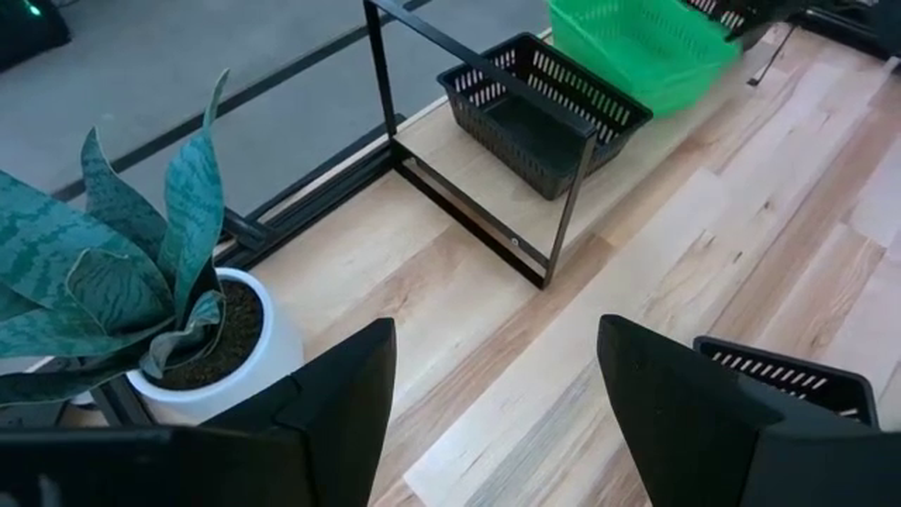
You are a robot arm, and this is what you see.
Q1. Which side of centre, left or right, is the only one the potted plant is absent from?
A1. right

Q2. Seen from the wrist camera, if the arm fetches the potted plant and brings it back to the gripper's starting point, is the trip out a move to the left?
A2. yes

